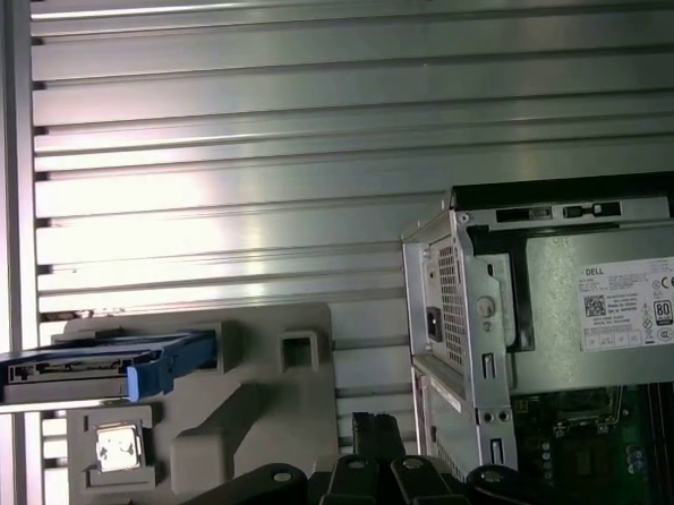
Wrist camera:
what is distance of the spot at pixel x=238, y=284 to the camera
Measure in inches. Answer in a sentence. The depth is 14.8 inches.
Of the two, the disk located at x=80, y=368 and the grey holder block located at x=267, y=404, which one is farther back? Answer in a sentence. The grey holder block is more distant.
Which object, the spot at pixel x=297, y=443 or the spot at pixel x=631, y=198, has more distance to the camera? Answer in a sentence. The spot at pixel x=297, y=443 is the farther one.
